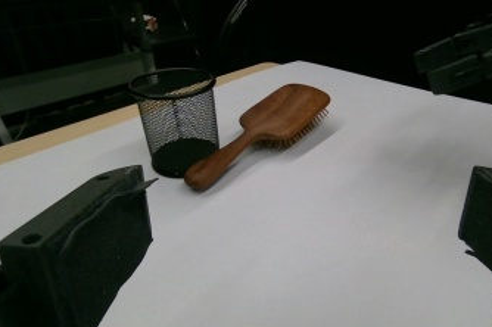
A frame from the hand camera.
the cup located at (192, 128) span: 11.3 cm.
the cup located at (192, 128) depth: 33.3 cm.
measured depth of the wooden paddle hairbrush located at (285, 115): 40.3 cm.
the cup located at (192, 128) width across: 7.7 cm.
